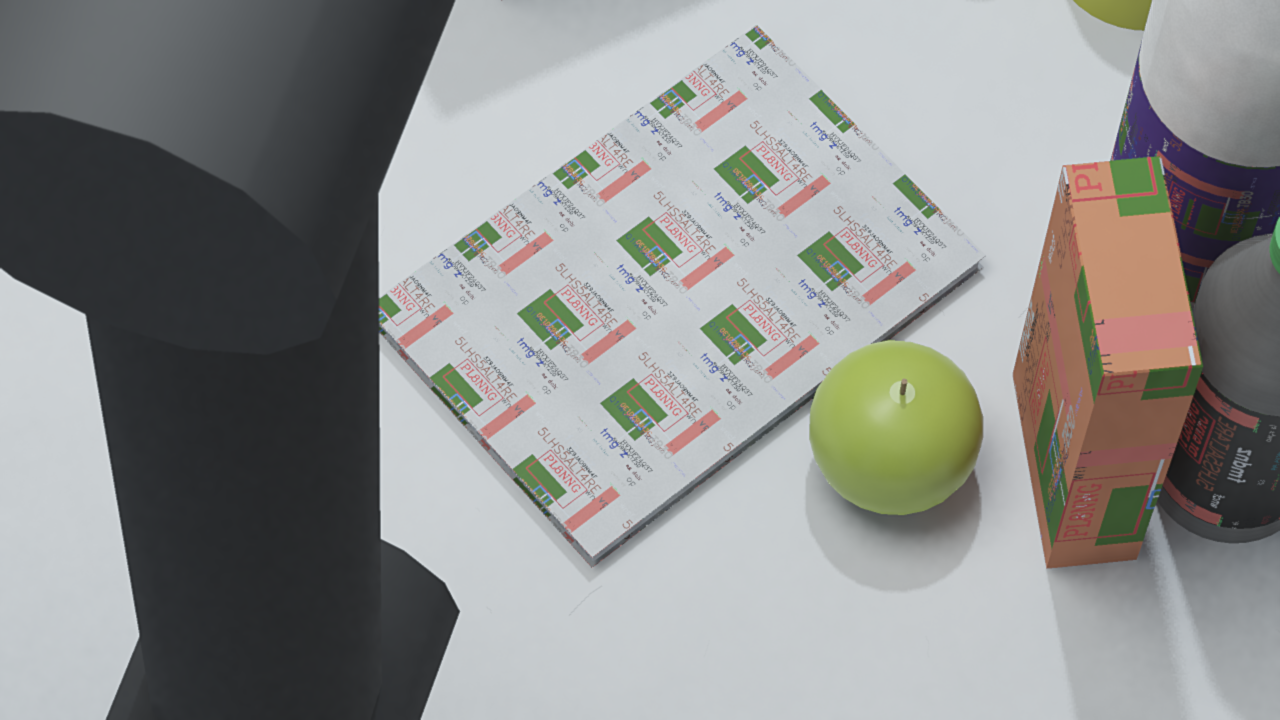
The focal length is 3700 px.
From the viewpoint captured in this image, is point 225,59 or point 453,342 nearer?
point 225,59

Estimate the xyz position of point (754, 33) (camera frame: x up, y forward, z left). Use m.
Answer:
(0.142, 1.603, -0.050)

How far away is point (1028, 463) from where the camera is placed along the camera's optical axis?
1524mm

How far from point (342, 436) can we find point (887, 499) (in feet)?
1.60

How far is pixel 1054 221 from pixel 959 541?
0.16 meters

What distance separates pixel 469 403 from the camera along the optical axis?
1.52 metres

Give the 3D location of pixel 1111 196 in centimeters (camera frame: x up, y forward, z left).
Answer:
(6.1, 137.8, -17.6)

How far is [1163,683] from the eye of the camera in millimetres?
1484

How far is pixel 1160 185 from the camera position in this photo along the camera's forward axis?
1380 mm

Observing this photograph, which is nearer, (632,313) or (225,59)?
(225,59)

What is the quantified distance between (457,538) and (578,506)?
0.05m

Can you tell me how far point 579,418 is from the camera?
4.986ft

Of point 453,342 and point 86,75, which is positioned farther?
point 453,342

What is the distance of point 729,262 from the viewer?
5.095 ft

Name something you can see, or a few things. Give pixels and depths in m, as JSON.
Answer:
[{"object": "box", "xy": [1105, 361], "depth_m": 1.347}]

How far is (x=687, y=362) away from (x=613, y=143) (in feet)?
0.36

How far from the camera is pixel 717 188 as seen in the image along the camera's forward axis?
1.57m

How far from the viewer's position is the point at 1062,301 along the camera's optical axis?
1.41 meters
